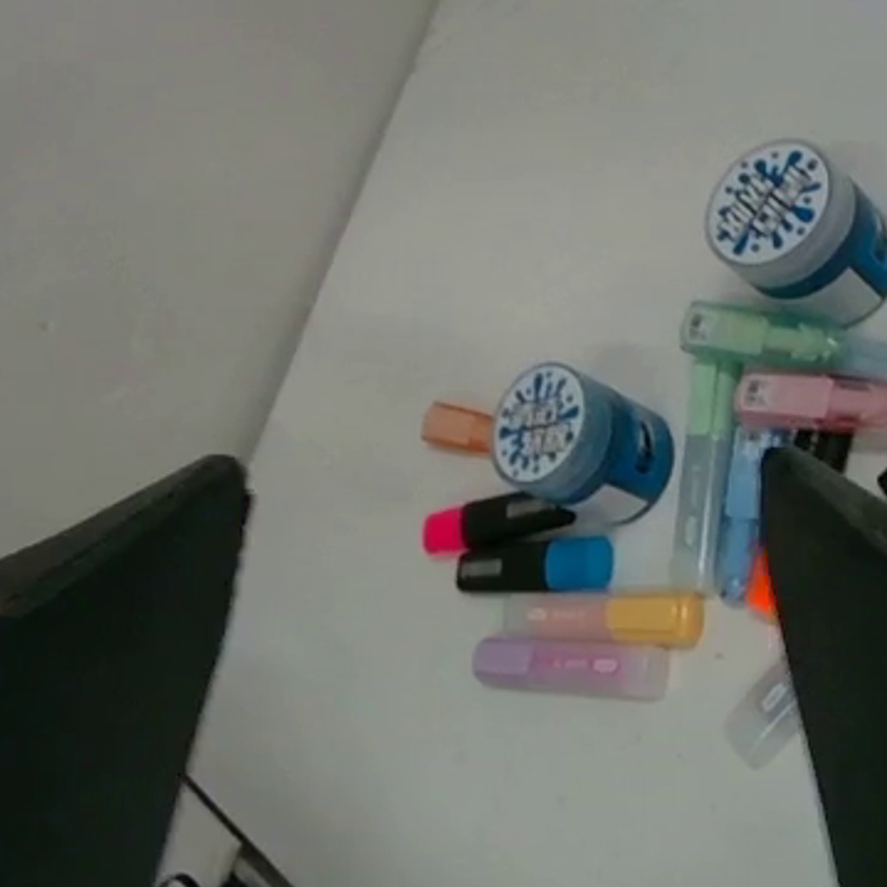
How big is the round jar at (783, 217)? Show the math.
Physical size: about 9.1 cm
Endpoints: (731, 165), (874, 308)
Size in pixels = sqrt((874 - 731)^2 + (308 - 165)^2) = 202 px
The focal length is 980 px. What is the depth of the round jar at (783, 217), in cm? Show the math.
Depth = focal length * physical size / size in pixels = 980 * 9.1 / 202 = 44.1 cm
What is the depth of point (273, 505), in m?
0.734
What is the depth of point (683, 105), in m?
0.590
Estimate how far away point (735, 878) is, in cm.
39.6
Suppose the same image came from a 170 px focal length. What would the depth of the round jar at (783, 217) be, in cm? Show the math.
Depth = focal length * physical size / size in pixels = 170 * 9.1 / 202 = 7.7 cm
